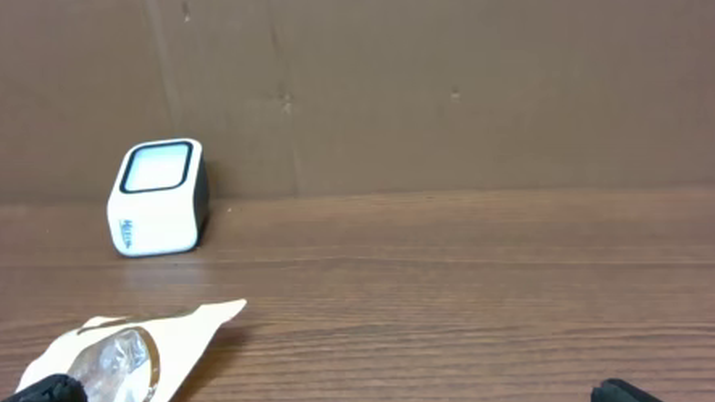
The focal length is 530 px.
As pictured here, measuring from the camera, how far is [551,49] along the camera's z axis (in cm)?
54.2

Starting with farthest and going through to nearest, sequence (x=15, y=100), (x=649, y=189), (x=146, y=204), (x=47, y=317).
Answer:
(x=15, y=100) → (x=649, y=189) → (x=146, y=204) → (x=47, y=317)

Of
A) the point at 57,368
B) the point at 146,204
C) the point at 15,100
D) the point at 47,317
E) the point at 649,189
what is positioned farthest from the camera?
the point at 15,100

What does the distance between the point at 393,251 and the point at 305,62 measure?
0.771 feet

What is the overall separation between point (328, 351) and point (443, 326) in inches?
3.48

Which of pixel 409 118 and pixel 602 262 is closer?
pixel 602 262

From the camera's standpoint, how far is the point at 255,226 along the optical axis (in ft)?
1.902

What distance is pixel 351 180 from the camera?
0.632 m

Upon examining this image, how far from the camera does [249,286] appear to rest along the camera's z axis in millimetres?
469

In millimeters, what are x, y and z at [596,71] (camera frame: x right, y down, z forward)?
(244, -132, 544)

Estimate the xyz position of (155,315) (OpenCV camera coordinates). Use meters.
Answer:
(-0.173, 0.098, 0.441)

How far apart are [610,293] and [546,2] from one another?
290 mm

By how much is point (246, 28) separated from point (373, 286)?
1.058 feet

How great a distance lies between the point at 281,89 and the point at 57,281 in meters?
0.311

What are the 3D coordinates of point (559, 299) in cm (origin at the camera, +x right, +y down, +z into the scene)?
(15.8, 7.8, 41.4)

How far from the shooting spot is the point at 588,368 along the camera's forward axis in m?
0.345

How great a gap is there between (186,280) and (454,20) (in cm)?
37.3

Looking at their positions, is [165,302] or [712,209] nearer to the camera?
[165,302]

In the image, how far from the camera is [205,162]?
2.131 feet

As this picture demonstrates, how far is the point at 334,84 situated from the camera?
588 mm

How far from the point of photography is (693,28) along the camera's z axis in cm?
51.6

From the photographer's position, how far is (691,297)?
1.322 feet

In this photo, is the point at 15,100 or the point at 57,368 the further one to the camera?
the point at 15,100
